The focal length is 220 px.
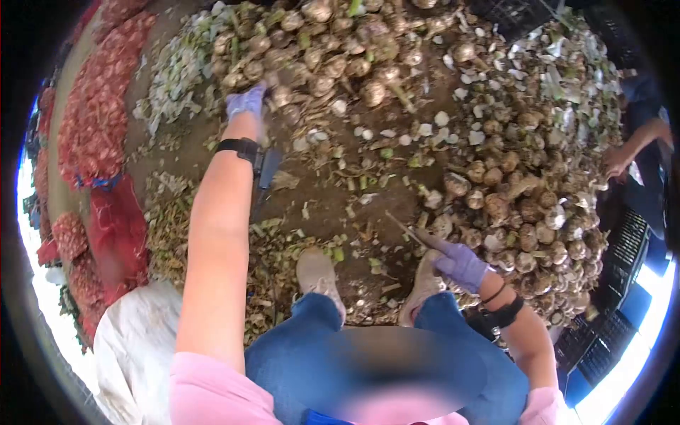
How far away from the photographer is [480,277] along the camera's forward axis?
29.4cm

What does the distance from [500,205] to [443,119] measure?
217 millimetres

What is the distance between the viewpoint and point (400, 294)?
1.825ft

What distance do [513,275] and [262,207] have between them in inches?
24.62

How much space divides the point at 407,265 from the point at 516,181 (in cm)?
33.3

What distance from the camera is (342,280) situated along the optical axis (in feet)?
1.79

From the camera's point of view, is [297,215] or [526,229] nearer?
[526,229]

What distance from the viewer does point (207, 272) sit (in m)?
0.17

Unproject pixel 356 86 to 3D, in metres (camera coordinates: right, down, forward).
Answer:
(0.014, -0.252, 0.388)

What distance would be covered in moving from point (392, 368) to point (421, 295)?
0.777ft

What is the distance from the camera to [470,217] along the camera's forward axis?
0.43 metres

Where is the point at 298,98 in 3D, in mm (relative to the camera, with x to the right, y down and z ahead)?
(-105, -232, 397)

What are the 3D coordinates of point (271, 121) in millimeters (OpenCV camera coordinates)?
(-180, -206, 447)

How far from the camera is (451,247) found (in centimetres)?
33.7

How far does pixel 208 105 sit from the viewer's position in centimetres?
43.1

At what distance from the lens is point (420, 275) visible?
1.663 ft

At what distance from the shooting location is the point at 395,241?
508 mm

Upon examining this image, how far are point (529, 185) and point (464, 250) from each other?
18.9 cm

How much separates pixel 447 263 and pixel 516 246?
192 millimetres
